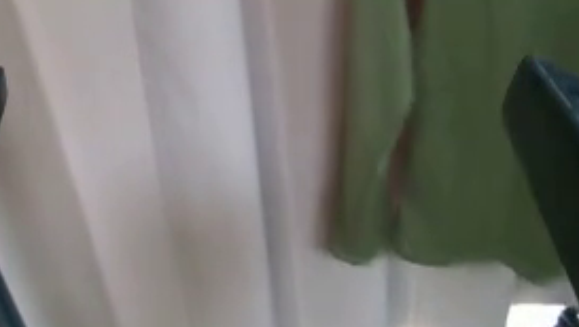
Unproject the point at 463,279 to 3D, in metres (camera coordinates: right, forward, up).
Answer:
(0.233, 0.992, -0.154)

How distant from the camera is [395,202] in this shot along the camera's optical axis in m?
0.746

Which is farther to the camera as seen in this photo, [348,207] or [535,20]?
[348,207]

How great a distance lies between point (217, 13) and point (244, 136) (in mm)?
130

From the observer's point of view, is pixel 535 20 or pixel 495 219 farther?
pixel 495 219

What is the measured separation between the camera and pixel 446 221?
735mm

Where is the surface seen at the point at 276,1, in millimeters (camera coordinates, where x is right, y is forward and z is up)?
(-13, 649, 154)

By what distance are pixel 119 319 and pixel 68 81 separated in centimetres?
37.6

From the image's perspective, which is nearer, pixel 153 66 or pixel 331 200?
pixel 153 66

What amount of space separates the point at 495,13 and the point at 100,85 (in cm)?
35.1

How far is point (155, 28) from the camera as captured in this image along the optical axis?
0.545 meters

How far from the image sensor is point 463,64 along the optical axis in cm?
60.8

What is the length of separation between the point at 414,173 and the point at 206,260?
0.797 ft

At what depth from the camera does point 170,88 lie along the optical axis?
23.11 inches

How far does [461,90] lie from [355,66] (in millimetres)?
94

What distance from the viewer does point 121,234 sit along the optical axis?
781 millimetres

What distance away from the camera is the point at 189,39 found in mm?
539

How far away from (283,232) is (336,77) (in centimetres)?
21.6

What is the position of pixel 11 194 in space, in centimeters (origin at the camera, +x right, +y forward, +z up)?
(-26.9, 65.0, -3.0)

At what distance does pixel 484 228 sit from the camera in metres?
0.738

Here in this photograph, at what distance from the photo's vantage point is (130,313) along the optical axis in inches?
34.61
